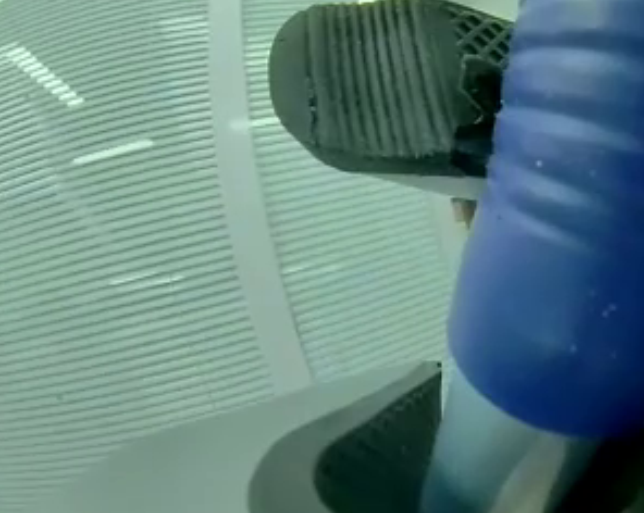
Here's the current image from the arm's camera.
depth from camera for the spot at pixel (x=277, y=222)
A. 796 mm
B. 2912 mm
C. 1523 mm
A. 796 mm
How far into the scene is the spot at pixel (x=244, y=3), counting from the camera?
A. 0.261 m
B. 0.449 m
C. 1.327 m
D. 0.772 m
D. 0.772 m
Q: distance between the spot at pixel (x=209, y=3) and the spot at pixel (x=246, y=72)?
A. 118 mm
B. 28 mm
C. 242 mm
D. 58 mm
C. 242 mm
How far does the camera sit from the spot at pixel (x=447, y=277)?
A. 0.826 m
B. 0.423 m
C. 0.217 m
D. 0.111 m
A. 0.826 m
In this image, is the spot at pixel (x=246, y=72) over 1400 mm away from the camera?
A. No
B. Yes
A. No
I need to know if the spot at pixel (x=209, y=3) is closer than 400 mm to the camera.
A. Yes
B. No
B. No
